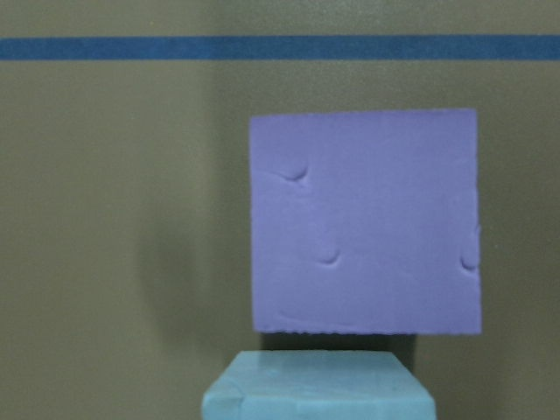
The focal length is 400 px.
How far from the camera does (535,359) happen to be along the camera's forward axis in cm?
16.5

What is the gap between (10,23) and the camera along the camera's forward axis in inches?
7.23

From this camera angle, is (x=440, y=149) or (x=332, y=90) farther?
(x=332, y=90)

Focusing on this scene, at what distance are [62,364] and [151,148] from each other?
0.351 feet

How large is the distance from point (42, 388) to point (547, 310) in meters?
0.224

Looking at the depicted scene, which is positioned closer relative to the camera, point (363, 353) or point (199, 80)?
point (363, 353)

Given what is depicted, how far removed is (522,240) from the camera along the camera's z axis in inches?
6.49

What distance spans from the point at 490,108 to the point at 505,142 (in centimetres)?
1.5

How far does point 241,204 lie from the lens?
17.5 cm

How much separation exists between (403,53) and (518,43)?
0.046 metres

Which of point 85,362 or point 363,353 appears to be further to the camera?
point 85,362

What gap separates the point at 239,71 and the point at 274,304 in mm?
107

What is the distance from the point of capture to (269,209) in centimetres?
11.3

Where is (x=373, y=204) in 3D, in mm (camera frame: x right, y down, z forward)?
(25, -1, 110)

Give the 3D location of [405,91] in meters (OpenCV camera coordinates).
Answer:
(0.052, -0.049, 0.168)

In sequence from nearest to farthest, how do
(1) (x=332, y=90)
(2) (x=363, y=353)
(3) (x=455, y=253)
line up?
(3) (x=455, y=253)
(2) (x=363, y=353)
(1) (x=332, y=90)

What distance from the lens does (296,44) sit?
172mm

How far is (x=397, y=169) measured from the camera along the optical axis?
109mm

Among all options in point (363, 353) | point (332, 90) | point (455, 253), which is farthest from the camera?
point (332, 90)

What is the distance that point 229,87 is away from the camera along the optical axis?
17.5cm

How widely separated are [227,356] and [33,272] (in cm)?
9.7

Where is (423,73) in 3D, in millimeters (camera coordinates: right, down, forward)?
(59, -56, 167)

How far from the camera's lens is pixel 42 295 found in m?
0.184
